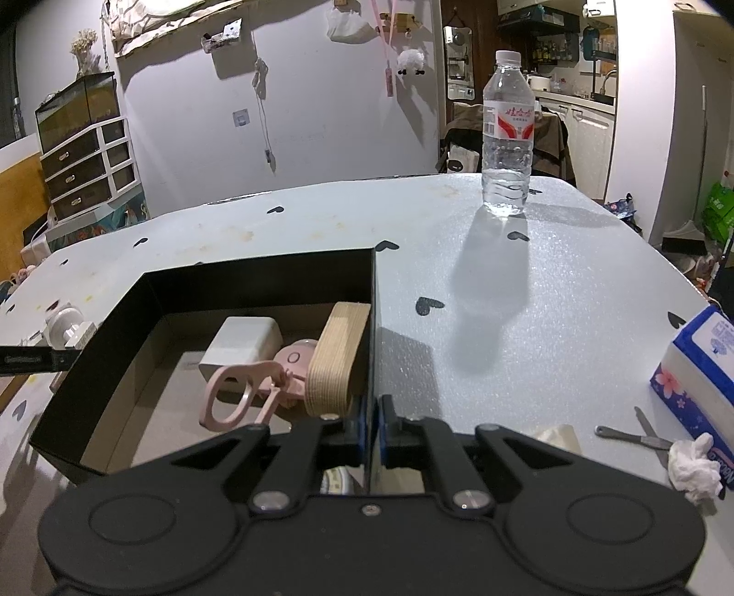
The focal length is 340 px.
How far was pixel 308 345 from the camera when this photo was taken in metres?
0.228

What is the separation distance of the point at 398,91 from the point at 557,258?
90.6 cm

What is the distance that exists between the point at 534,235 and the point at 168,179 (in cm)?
124.8

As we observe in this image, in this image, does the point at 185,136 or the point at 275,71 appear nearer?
the point at 275,71

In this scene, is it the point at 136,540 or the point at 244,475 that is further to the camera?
the point at 244,475

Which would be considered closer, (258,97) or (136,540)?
(136,540)

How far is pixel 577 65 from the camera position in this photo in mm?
1806

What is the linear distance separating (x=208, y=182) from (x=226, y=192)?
82mm

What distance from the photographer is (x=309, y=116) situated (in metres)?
0.970

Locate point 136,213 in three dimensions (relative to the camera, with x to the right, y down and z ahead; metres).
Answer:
(-0.898, -0.395, 1.013)

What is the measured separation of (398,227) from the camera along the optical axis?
1.335ft

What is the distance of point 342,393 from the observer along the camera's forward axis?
0.578ft

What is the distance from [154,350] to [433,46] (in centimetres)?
113.0

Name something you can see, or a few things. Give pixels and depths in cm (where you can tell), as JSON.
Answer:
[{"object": "water bottle", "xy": [507, 138]}, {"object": "white table", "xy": [528, 298], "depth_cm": 28.1}, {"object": "tissue pack", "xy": [702, 367]}, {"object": "black box", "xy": [374, 321]}, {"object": "white charger", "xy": [243, 342], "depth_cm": 22.1}]

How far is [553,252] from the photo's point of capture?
13.42 inches

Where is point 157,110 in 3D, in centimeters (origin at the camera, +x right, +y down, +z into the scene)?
(-77.6, -74.0, 86.6)

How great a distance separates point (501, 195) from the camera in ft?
1.342

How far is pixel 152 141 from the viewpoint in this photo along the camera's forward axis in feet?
3.070
